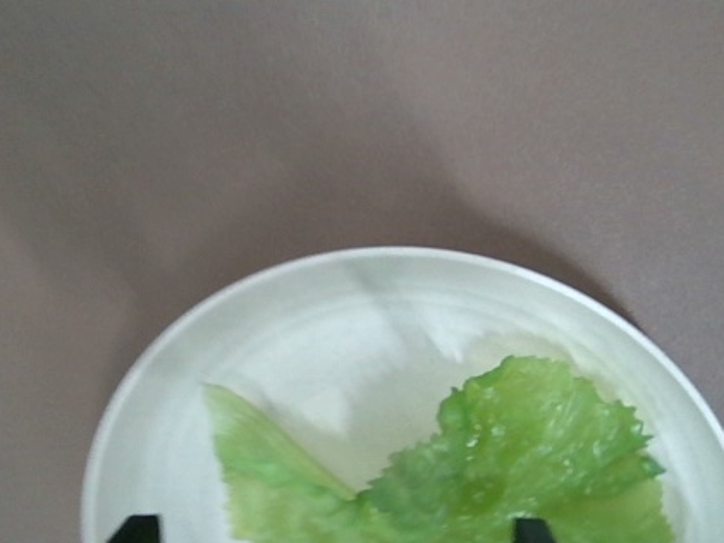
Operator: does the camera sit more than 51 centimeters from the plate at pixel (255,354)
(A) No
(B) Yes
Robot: A
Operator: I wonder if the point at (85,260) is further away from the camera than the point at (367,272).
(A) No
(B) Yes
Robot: B
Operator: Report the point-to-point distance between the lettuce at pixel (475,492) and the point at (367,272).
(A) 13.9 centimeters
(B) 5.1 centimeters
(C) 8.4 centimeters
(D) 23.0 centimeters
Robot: C
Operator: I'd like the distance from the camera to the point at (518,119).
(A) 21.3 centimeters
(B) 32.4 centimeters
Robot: A
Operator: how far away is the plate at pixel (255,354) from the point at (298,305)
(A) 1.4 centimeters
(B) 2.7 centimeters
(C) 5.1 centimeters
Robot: B
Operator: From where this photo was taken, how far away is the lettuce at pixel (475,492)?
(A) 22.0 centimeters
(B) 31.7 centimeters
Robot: A
